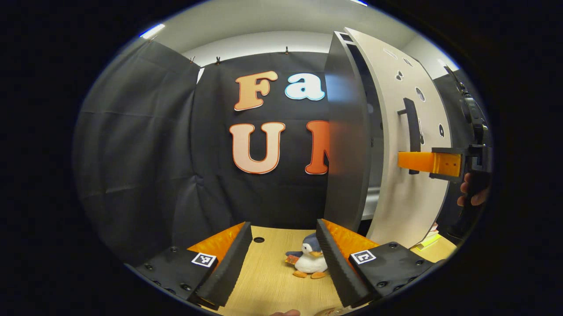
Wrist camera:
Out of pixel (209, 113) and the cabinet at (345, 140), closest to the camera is the cabinet at (345, 140).
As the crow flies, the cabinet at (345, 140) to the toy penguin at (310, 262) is 442 mm.
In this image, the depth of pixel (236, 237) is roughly 109 mm.
